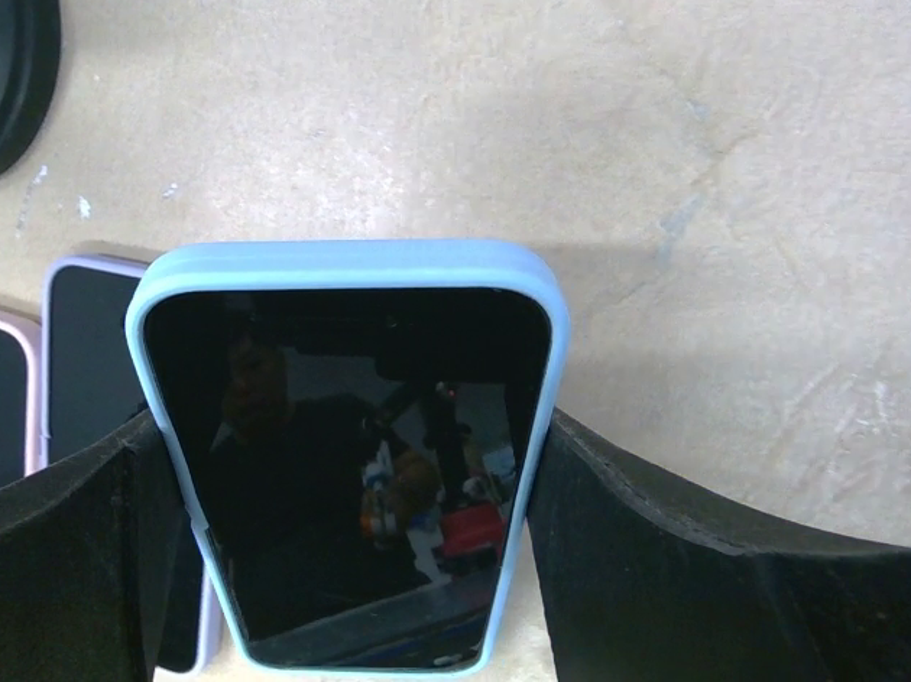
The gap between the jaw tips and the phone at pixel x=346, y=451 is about 27 mm.
